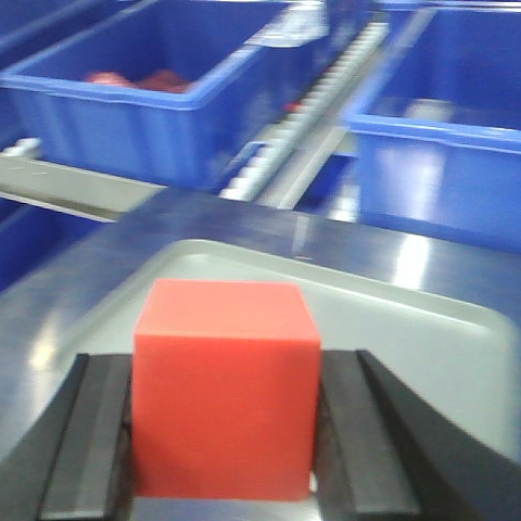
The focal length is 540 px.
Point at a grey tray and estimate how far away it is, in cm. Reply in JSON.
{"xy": [417, 315], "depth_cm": 47.7}
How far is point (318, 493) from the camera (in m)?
0.103
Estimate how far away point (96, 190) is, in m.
0.888
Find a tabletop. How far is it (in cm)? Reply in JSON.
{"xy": [16, 359], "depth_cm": 47.7}
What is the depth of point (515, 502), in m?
0.069
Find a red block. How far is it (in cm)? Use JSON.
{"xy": [224, 384], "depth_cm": 9.9}
